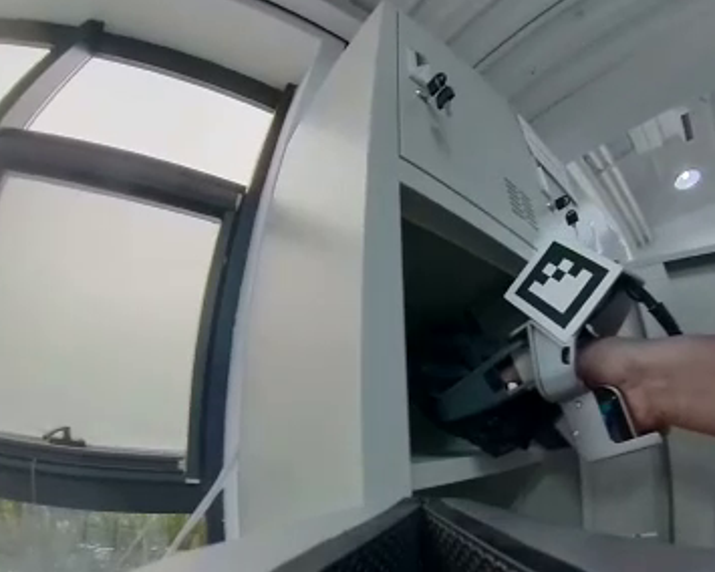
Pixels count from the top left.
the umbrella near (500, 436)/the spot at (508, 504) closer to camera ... The umbrella near (500, 436)
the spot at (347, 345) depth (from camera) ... 174mm
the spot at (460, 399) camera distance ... 227mm
